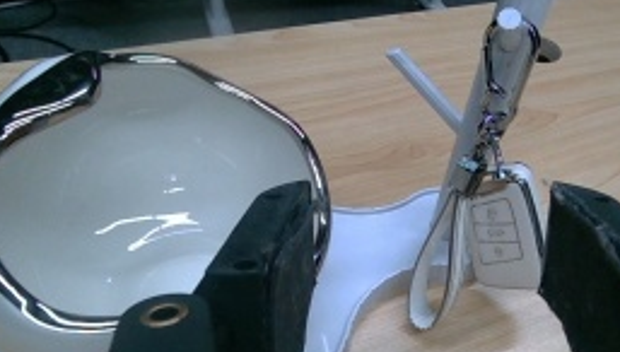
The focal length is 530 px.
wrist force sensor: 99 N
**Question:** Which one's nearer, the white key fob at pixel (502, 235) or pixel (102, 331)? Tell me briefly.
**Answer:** Should be pixel (102, 331).

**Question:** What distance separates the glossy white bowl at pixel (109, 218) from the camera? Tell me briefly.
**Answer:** Maybe 9.7 inches.

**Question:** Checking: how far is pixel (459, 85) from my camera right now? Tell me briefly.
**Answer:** Pixel (459, 85) sits about 16.1 inches away.

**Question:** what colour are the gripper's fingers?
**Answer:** black

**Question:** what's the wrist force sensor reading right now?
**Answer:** the wrist force sensor reads 99 N.

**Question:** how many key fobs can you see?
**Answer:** there is one key fob.

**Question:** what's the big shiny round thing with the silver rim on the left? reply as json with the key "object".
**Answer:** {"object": "bowl"}

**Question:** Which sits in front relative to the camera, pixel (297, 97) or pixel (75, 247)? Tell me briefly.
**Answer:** Pixel (75, 247) is nearer the lens.

